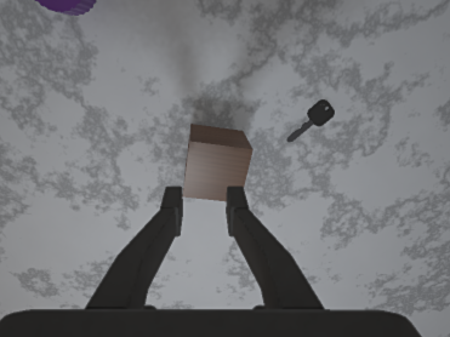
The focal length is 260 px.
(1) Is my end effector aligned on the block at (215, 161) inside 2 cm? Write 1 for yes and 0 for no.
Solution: 1
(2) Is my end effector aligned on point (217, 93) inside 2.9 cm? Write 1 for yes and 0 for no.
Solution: 0
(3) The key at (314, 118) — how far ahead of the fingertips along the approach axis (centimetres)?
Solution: Roughly 10.6 cm
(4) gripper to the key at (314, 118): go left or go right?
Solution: Right
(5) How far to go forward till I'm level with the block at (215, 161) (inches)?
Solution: Roughly 2.1 in
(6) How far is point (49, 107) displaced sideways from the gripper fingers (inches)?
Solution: Left by 5.7 in
